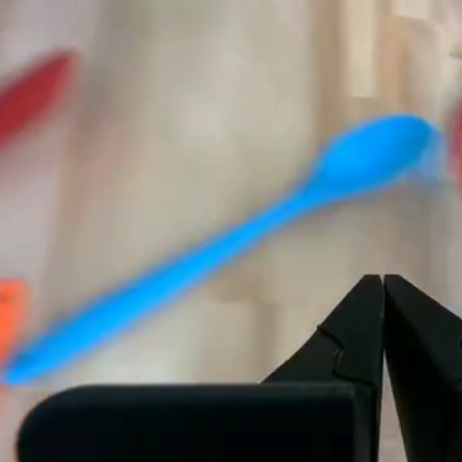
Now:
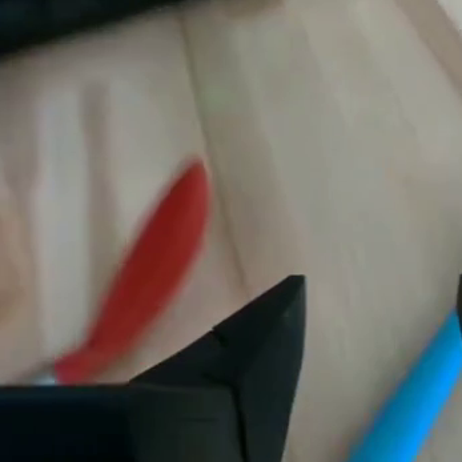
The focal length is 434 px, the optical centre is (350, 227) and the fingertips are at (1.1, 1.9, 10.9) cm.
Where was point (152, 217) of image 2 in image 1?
[18, 82]
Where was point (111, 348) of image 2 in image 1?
out of view
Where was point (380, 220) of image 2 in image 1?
[205, 156]
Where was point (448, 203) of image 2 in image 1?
[261, 163]
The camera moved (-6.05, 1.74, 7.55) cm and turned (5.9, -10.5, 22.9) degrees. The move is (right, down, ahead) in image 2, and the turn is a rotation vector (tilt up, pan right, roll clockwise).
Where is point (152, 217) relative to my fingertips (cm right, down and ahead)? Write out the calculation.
Same point in image 1: (18, 82)
Lens distortion: small, but there's too little parallax to triangulate reliably
Estimated depth: about 20.0 cm
Right of the camera = (x - centre x) * depth / focal length = (152 - 350) * 20.0 / 434 = -9.1 cm
Down from the camera = (y - centre y) * depth / focal length = (217 - 227) * 20.0 / 434 = -0.5 cm
Offset = (right, down, depth) - fingertips = (-9.1, -0.5, 20.0) - (1.1, 1.9, 10.9) = (-10.2, -2.4, 9.1) cm
If I closed now, would that point be between the fingertips? no
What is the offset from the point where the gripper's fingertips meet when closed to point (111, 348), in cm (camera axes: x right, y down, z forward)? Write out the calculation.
Same point in image 1: out of view, so can't triangulate
Estimated depth: about 19.6 cm
Right of the camera = (x - centre x) * depth / focal length = (111 - 350) * 19.6 / 434 = -10.8 cm
Down from the camera = (y - centre y) * depth / focal length = (348 - 227) * 19.6 / 434 = 5.5 cm
Offset = (right, down, depth) - fingertips = (-10.8, 5.5, 19.6) - (1.1, 1.9, 10.9) = (-11.9, 3.6, 8.7) cm
If I closed now, would that point be between the fingertips? no
